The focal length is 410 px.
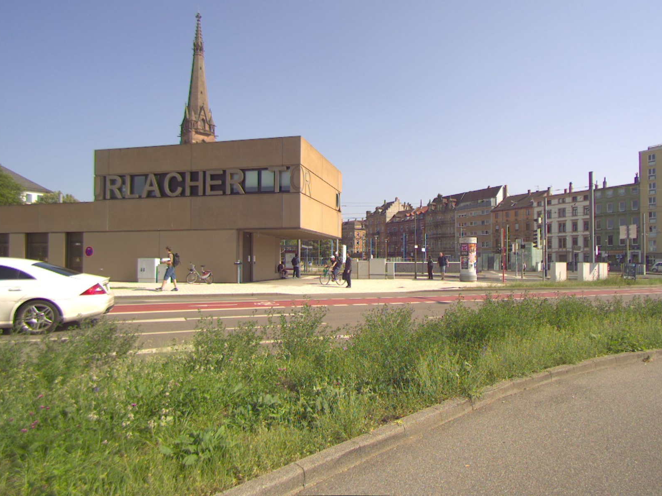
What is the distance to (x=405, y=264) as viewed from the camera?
175 ft

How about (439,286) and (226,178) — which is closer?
(439,286)

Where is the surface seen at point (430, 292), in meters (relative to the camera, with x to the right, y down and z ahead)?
(4.15, 1.78, 16.77)

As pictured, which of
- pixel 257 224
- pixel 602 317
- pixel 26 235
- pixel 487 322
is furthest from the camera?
pixel 26 235

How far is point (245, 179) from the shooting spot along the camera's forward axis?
2240cm

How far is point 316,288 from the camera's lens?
1874 cm

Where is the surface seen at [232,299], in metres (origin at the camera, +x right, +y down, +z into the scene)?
(-3.17, 1.60, 13.26)

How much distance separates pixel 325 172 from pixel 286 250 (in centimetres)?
1866

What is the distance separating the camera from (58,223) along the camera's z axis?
82.6 feet

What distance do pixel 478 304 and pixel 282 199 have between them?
52.4 ft

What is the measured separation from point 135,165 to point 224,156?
5691mm

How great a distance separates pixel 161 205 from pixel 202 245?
3384mm

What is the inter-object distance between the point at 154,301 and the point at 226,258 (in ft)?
32.9

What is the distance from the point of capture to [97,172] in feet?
80.8

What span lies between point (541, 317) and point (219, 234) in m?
18.8

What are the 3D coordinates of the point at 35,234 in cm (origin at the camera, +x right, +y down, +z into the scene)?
(-1830, -80, 2610)

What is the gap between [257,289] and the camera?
17284 mm

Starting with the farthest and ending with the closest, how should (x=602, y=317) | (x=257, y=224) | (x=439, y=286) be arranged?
(x=257, y=224)
(x=439, y=286)
(x=602, y=317)

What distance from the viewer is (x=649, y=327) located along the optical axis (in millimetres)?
6350

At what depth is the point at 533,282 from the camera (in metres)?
21.1

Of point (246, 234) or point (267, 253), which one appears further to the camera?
point (267, 253)

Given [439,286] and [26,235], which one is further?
[26,235]

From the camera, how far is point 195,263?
22.8 m
